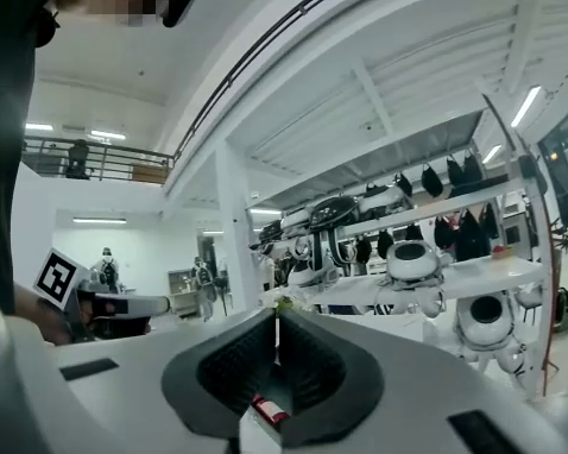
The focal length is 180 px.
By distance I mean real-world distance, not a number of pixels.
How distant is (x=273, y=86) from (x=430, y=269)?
167.3 cm

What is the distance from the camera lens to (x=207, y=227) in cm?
516.5

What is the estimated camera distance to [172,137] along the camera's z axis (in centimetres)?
456.2

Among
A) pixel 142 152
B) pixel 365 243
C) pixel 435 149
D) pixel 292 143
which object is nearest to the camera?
pixel 435 149

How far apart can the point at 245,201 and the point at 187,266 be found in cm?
372.9

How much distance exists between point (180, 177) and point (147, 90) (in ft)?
8.768

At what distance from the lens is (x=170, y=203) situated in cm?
326.1

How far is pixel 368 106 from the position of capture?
1.826m

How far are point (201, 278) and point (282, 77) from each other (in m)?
3.920

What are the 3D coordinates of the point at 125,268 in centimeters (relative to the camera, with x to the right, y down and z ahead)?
(-364.9, 95.7, 329.6)

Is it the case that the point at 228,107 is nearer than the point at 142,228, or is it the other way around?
the point at 228,107

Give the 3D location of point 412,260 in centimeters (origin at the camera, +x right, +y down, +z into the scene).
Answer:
(67.6, 17.9, 82.4)

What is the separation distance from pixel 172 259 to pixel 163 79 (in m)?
4.302

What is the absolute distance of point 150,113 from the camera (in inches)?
141.87

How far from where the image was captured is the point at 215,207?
4198mm

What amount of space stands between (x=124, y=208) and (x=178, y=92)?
9.714ft

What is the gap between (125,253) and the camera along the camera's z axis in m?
3.381

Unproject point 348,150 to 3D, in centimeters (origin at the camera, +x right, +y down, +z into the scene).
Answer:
(110.5, -130.3, 283.7)

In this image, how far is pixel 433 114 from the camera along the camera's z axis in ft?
6.199

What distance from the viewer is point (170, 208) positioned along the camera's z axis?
3.476 m

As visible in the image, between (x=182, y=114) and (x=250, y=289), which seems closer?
(x=250, y=289)

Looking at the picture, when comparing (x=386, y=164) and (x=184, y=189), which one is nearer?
(x=386, y=164)

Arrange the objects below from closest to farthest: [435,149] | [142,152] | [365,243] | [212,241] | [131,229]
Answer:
[435,149] → [365,243] → [142,152] → [131,229] → [212,241]
